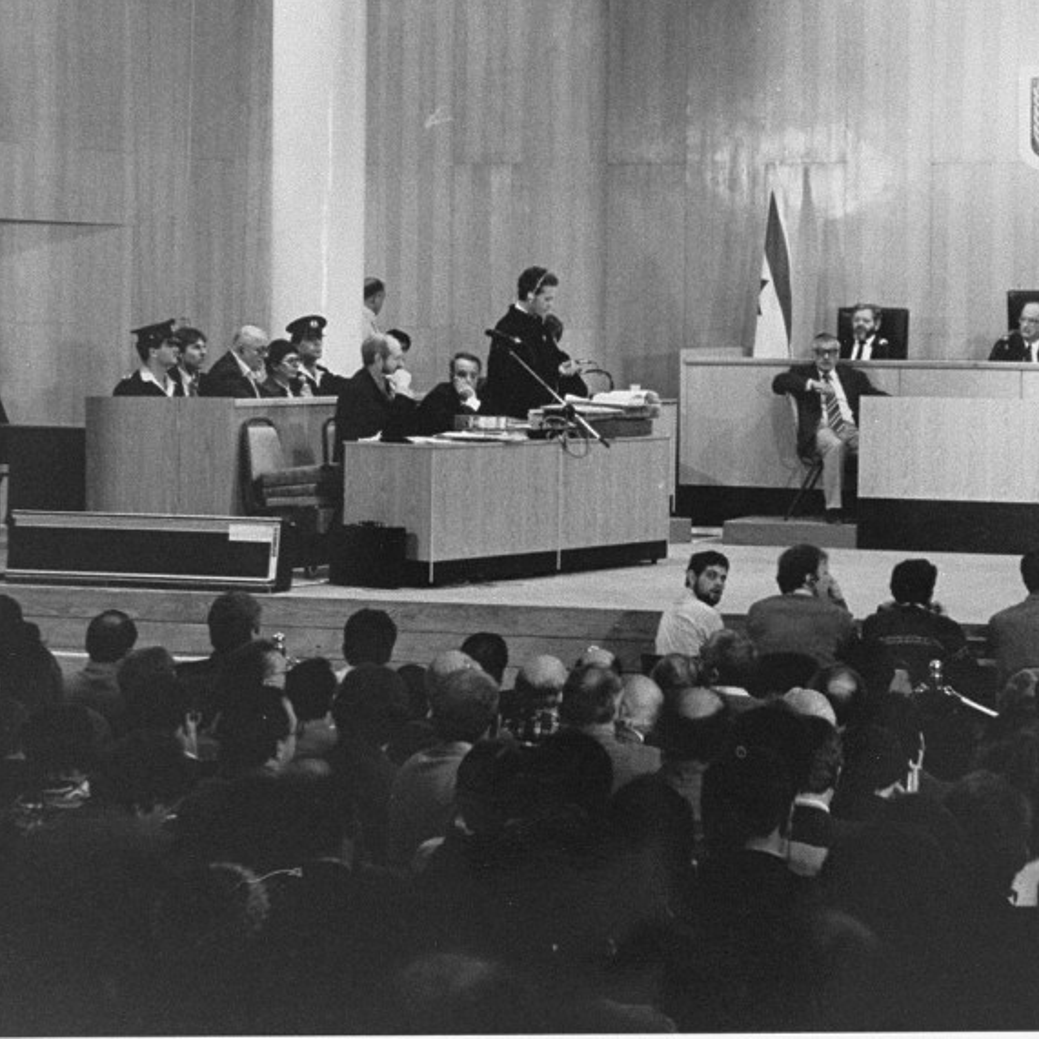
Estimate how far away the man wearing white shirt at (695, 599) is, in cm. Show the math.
Edge pixels: (714, 549), (660, 658)
Physical size: about 39.5 cm
Size in pixels = sqrt((714 - 660)^2 + (658 - 549)^2) = 122 px
Focal length: about 2070 px
Depth = focal length * physical size / size in pixels = 2070 * 39.5 / 122 = 670.2 cm
